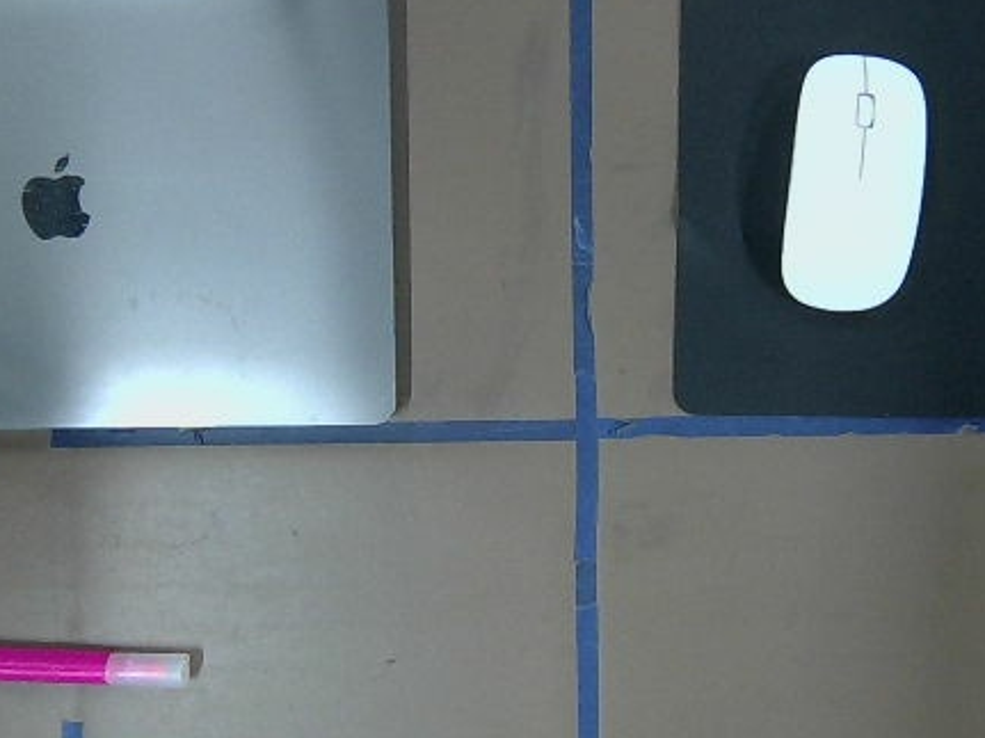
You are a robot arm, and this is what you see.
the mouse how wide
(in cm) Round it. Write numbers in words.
six centimetres
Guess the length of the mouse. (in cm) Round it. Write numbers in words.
eleven centimetres
